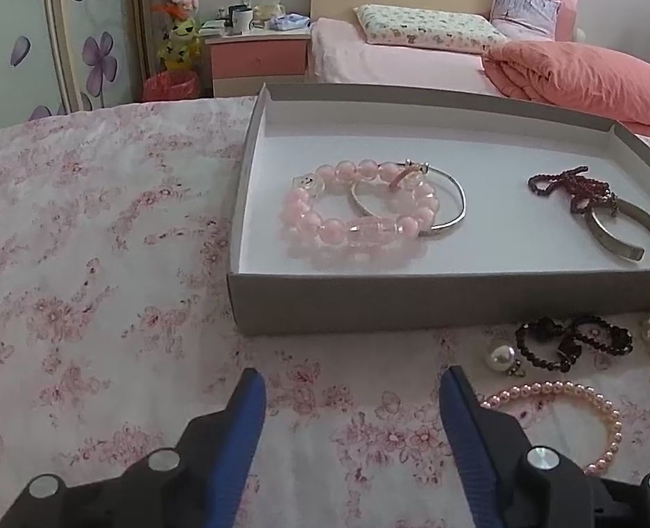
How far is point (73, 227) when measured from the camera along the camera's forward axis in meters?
0.224

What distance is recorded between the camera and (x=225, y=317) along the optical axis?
0.592ft

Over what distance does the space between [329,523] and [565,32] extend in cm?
261.4

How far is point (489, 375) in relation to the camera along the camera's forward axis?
161 mm

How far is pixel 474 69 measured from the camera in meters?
1.431

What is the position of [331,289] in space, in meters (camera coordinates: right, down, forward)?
(0.002, 0.009, 0.155)

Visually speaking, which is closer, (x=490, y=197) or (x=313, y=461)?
(x=313, y=461)

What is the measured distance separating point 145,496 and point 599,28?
295.1 cm

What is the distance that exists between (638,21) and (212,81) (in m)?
2.647

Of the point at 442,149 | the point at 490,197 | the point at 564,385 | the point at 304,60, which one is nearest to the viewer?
the point at 564,385

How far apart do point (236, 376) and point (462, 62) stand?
166.9 cm

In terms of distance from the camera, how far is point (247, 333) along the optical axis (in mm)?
172

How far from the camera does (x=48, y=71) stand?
1.087 m

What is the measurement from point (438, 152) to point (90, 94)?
5.253 ft

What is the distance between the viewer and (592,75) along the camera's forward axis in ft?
3.218

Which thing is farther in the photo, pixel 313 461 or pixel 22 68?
pixel 22 68

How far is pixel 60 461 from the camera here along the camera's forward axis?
12.4 centimetres

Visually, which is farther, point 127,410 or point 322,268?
point 322,268

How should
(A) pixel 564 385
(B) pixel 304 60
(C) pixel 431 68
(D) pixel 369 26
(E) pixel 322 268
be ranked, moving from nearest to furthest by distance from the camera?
(A) pixel 564 385
(E) pixel 322 268
(C) pixel 431 68
(D) pixel 369 26
(B) pixel 304 60

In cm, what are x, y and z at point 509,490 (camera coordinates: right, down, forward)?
(3.4, 4.2, 6.6)

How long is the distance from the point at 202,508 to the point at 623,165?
40.3 centimetres

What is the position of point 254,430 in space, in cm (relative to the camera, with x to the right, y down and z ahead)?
(-1.8, 4.2, 10.1)

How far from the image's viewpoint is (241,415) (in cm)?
9.4
